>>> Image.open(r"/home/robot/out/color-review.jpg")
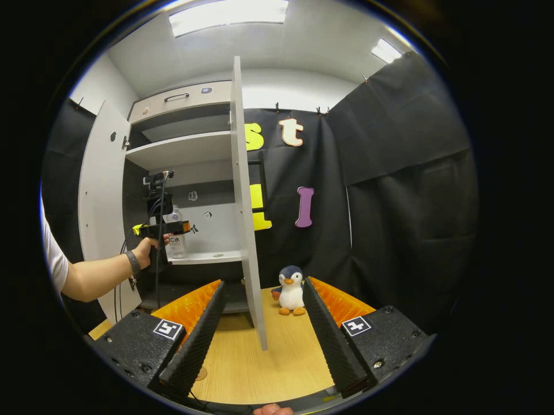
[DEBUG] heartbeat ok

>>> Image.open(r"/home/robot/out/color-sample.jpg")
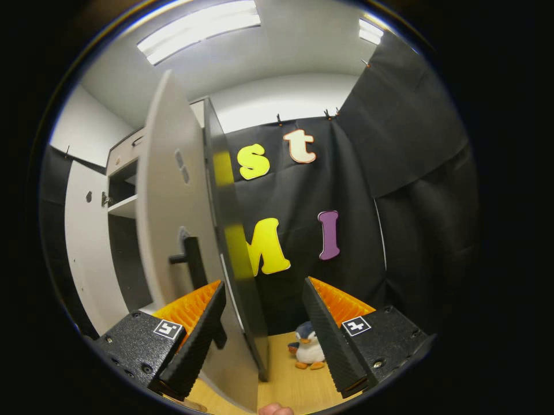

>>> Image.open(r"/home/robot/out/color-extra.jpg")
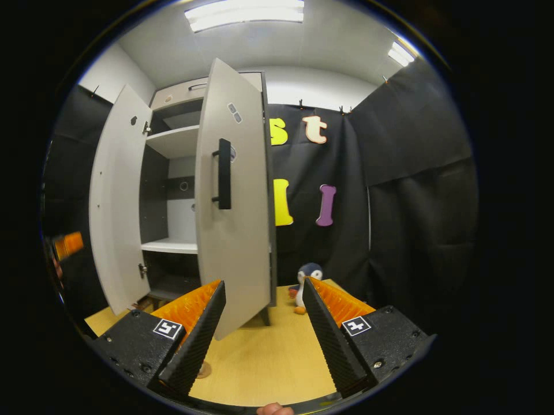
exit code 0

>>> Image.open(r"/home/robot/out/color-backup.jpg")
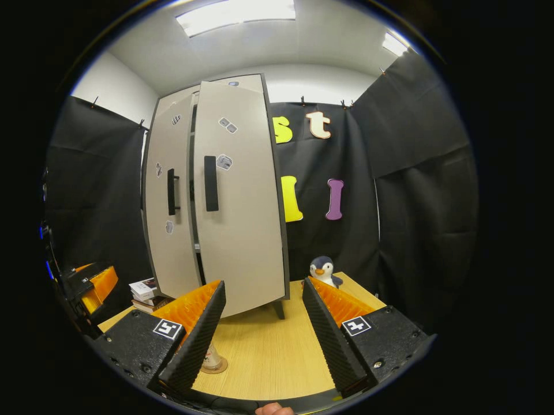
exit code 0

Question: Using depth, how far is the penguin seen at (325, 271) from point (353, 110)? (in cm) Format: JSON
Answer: {"answer_cm": 130.5}

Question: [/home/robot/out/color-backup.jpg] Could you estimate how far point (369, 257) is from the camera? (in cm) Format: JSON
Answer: {"answer_cm": 105.0}

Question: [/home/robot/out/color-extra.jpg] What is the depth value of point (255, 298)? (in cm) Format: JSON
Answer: {"answer_cm": 38.3}

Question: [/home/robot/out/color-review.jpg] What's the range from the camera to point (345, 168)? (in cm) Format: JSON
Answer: {"answer_cm": 111.2}

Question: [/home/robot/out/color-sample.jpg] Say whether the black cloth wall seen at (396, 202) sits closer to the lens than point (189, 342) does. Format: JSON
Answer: {"answer": false}

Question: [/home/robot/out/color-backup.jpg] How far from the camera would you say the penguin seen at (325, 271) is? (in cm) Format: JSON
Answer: {"answer_cm": 59.1}

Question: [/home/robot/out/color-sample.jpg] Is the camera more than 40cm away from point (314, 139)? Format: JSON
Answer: {"answer": true}

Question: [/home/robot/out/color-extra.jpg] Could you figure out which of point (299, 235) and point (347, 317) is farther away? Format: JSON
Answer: {"answer": "point (299, 235)"}

